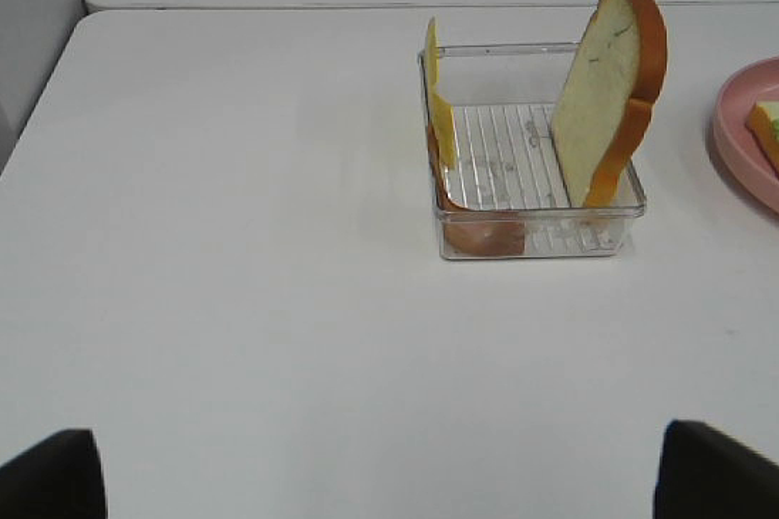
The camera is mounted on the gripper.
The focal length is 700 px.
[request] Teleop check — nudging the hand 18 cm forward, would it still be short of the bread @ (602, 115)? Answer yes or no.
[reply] Yes.
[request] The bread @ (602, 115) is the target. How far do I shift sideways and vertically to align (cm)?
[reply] 15.1 to the right / 1.5 up
